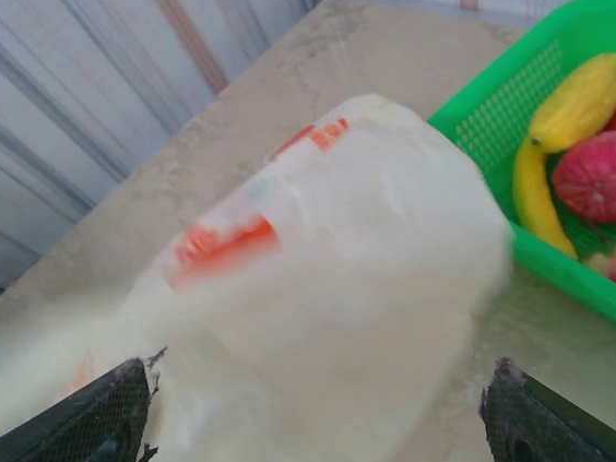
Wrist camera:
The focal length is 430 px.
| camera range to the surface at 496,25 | 544 mm |
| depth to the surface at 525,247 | 271 mm |
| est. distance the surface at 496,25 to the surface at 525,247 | 398 mm |
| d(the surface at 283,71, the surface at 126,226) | 319 mm |
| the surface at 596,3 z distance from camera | 364 mm |
